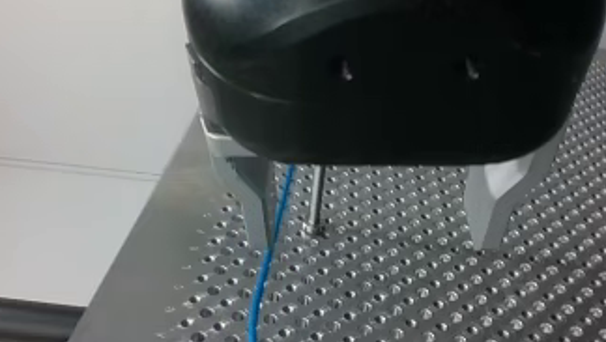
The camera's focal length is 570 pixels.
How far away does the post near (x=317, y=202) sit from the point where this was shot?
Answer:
It's 42.6 cm away.
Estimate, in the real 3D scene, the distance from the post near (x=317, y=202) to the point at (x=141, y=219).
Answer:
Looks like 13.3 cm.
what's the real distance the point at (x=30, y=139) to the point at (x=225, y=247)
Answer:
139.8 cm
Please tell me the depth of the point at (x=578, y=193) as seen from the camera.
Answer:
The camera is 51.0 cm from the point at (x=578, y=193).
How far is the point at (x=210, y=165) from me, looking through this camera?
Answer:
The camera is 50.5 cm from the point at (x=210, y=165).
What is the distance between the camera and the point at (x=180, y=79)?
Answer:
Depth: 147.2 cm.
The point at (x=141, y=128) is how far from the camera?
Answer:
The depth is 157.0 cm.
